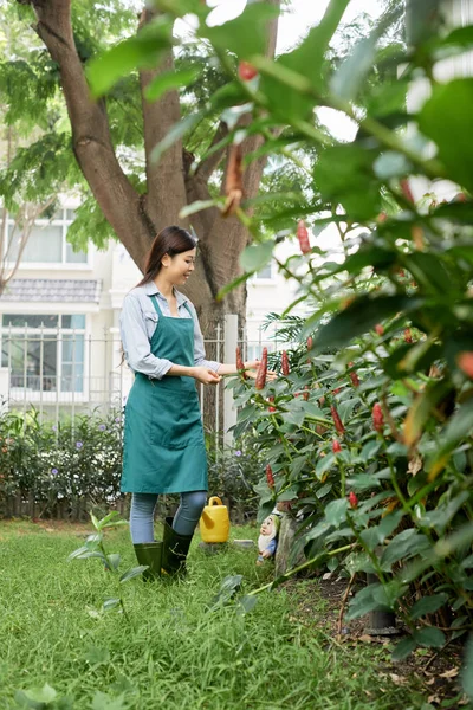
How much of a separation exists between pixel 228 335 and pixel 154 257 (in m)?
3.59

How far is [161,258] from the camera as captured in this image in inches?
175

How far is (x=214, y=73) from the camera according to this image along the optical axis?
8336 mm

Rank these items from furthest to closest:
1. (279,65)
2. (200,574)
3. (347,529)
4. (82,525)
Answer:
(82,525) → (200,574) → (347,529) → (279,65)

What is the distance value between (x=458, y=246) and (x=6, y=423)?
7384mm

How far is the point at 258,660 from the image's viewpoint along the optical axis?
8.38 feet

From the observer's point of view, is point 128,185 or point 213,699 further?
point 128,185

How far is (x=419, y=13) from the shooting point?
0.90 meters

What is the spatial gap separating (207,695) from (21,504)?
553 centimetres

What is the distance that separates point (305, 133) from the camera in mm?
975

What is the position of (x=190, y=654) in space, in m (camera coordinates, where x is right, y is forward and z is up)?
(-0.12, 2.61, -0.82)

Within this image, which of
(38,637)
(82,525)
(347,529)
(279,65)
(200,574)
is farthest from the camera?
(82,525)

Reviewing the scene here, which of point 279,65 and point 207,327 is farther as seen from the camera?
point 207,327

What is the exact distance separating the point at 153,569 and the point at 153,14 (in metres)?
5.32

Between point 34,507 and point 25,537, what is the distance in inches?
54.2

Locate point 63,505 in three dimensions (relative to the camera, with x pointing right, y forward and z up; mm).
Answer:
(-1375, 7594, -1197)

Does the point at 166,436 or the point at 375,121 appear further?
the point at 166,436

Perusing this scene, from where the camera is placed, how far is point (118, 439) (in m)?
7.77

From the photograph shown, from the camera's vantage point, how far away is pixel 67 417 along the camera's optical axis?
29.9 feet

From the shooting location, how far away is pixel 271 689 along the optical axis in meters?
2.41

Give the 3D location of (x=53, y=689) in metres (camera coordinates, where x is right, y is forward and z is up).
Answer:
(-0.43, 2.26, -0.79)

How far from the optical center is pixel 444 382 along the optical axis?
1.14 metres

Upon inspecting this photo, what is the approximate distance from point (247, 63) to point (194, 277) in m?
7.44
